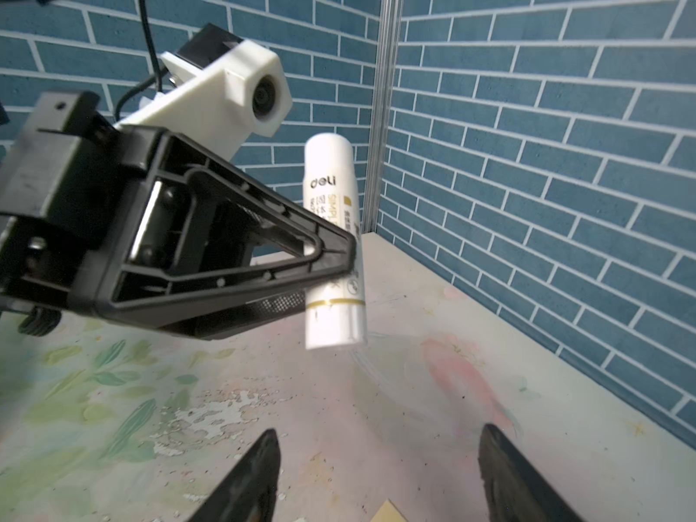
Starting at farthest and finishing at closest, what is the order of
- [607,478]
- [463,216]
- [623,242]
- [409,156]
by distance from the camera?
[409,156]
[463,216]
[623,242]
[607,478]

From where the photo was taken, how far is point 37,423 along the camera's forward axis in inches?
13.63

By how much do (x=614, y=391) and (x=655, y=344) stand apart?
103 millimetres

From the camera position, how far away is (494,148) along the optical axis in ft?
1.74

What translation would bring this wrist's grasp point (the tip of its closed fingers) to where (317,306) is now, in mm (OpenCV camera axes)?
(-19, -37, 24)

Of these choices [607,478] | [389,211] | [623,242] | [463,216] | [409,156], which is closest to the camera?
[607,478]

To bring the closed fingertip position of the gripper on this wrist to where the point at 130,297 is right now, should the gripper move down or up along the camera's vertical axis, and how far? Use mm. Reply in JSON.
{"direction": "up", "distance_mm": 43}

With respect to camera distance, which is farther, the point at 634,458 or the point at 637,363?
the point at 637,363

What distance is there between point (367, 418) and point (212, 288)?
318 millimetres

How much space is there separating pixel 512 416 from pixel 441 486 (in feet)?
0.48

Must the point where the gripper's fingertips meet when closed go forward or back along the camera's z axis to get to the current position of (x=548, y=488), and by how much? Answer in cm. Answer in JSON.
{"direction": "back", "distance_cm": 3.0}

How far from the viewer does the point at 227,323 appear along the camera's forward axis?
142 millimetres

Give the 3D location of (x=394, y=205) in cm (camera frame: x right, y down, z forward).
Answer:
(13.2, -13.8, 79.8)

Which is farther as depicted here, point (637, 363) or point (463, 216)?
point (463, 216)

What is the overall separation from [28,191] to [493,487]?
152 mm

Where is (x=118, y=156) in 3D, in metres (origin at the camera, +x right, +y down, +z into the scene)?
(-0.080, -0.034, 0.113)

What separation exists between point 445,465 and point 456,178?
497 millimetres

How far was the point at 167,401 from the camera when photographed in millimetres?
372

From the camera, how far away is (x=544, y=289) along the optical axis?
0.49m

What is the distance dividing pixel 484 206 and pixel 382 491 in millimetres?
487

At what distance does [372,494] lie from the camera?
0.29 meters

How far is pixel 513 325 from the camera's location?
1.841 ft

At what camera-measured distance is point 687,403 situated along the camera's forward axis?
0.35 metres

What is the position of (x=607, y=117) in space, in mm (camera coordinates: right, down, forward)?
(361, -188, 385)

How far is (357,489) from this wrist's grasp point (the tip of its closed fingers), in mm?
263

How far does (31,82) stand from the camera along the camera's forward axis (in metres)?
0.46

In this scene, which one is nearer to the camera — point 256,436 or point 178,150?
point 178,150
